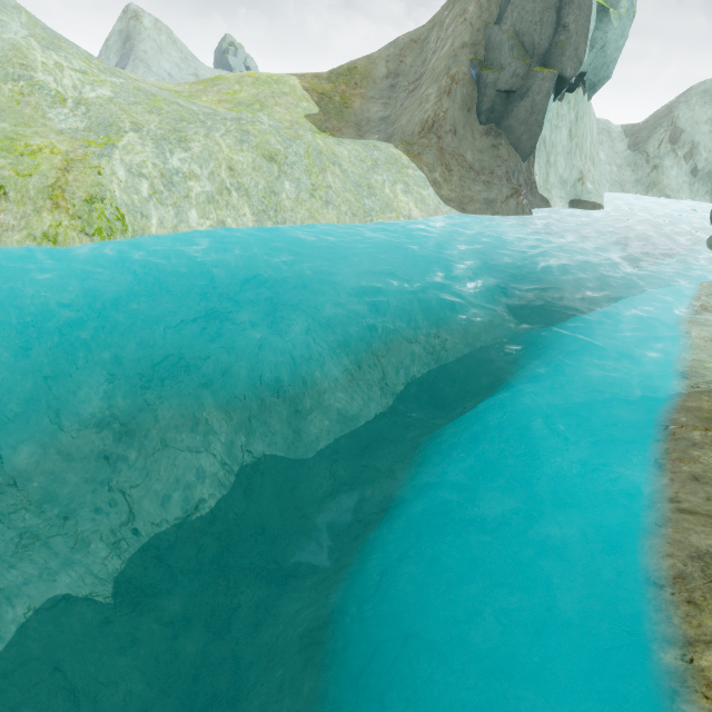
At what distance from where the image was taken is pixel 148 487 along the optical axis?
11.4 meters

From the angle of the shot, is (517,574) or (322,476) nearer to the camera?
(517,574)

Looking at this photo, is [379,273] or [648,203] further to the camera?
[648,203]

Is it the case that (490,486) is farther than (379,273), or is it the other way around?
(379,273)

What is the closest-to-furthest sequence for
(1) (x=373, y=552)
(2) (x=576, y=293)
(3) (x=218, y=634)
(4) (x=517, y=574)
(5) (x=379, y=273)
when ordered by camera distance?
(4) (x=517, y=574)
(1) (x=373, y=552)
(3) (x=218, y=634)
(5) (x=379, y=273)
(2) (x=576, y=293)

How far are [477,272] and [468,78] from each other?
14693 millimetres

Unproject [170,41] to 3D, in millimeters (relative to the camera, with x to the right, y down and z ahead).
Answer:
(-27105, -45989, 52094)

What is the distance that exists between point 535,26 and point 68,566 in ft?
114

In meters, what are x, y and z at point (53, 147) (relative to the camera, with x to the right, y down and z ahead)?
(-11.37, -7.85, 13.40)

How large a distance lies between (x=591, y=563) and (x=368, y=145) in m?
23.8

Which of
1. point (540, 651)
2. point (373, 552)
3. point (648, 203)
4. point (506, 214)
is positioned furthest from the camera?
point (648, 203)

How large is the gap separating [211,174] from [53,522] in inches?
561

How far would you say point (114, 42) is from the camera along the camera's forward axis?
50.4m

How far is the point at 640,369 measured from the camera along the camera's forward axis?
9.51 metres

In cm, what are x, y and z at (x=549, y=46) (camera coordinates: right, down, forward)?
(1256, -2015, 2316)

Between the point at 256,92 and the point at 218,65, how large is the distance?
48.4 metres

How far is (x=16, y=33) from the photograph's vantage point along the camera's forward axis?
50.2 ft

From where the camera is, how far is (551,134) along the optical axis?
28016mm

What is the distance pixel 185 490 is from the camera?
39.3 feet

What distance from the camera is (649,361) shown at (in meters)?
9.80

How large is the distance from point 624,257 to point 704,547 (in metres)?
39.7

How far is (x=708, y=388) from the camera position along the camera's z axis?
317 inches

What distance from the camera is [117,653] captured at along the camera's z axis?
9.45 metres
